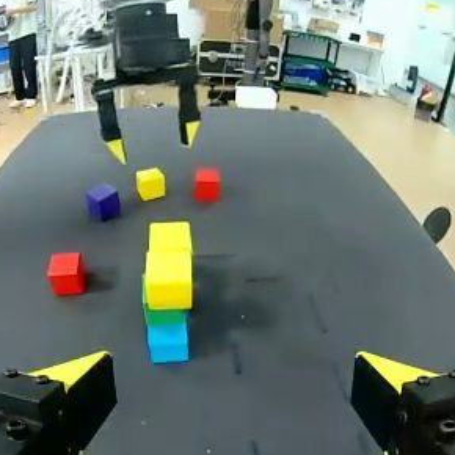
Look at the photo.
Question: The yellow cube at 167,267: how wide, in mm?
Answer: 30

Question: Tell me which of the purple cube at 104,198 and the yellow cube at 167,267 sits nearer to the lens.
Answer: yellow cube

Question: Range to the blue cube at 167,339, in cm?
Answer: 23.9

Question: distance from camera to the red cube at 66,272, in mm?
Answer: 274

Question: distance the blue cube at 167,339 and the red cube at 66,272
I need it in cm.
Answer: 12.0

